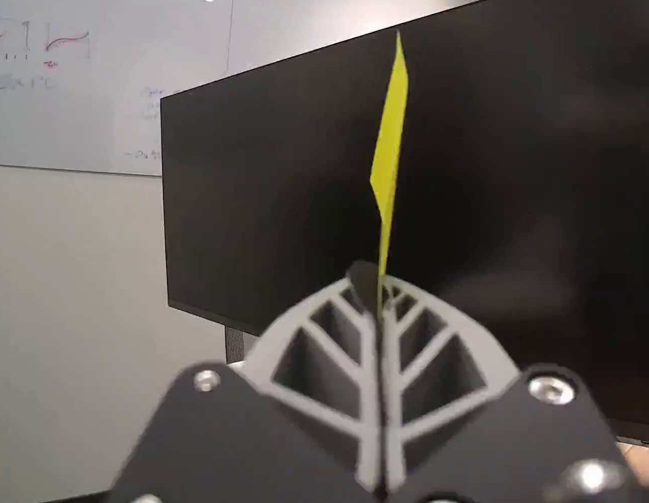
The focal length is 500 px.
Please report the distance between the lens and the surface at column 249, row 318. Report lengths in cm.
Roughly 70.2 centimetres
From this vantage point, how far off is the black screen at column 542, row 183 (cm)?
Roughly 37.3 centimetres
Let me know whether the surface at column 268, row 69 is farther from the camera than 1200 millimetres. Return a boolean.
False
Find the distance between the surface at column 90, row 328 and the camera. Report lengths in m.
Roughly 1.755 metres
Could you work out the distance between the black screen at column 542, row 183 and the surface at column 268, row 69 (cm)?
Roughly 38.6 centimetres
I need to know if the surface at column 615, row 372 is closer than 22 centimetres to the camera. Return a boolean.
False
